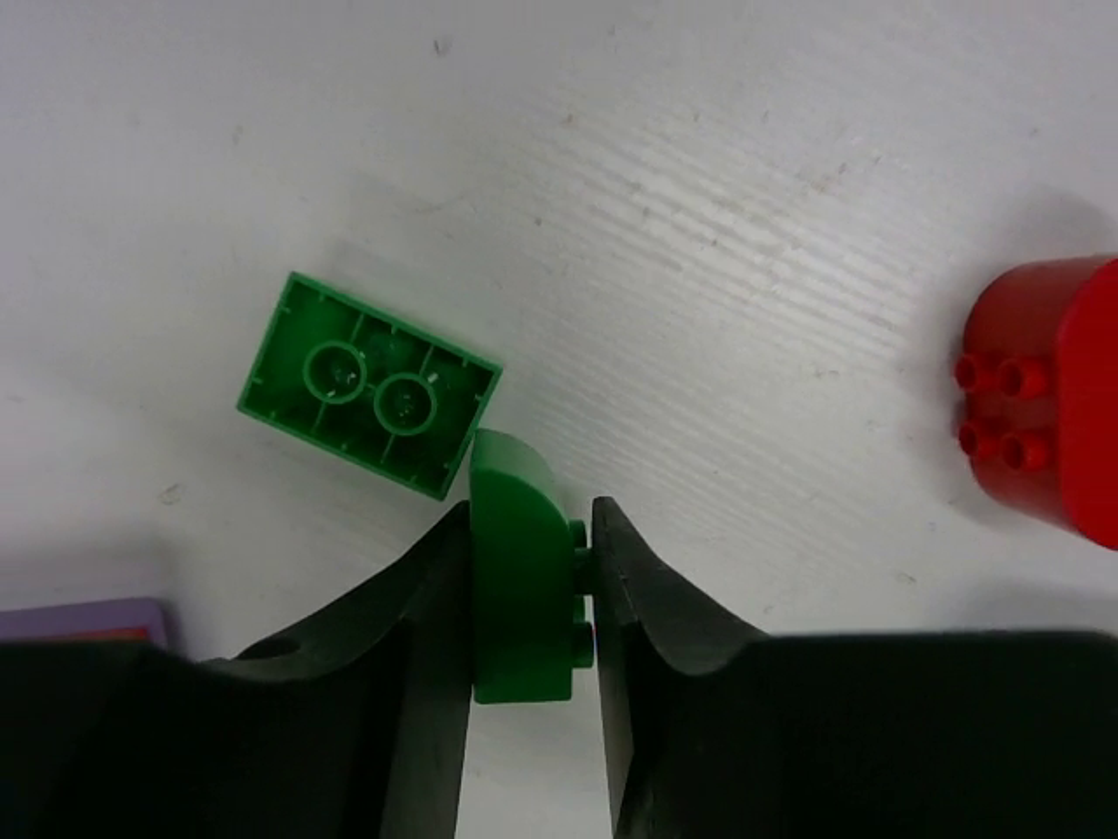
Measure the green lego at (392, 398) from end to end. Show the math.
True size: about 4.7 cm
Opposite edges: (265, 340), (471, 434)
Apparent size = sqrt((471 - 265)^2 + (434 - 340)^2) = 226 px
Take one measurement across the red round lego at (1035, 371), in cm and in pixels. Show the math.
True size: about 5.7 cm
Opposite edges: (1035, 264), (1035, 514)
Apparent size = 514 - 264 = 250 px
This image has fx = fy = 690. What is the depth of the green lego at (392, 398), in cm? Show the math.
Depth = focal length * true size / apparent size = 690 * 4.7 / 226 = 14.3 cm
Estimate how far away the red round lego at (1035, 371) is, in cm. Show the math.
Depth = focal length * true size / apparent size = 690 * 5.7 / 250 = 15.7 cm
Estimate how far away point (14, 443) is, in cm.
16.5
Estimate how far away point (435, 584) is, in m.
0.096
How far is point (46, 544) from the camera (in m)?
0.169
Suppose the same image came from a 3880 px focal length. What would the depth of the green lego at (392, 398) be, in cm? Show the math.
Depth = focal length * true size / apparent size = 3880 * 4.7 / 226 = 80.7 cm
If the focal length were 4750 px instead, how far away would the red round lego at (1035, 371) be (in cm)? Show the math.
Depth = focal length * true size / apparent size = 4750 * 5.7 / 250 = 108.3 cm
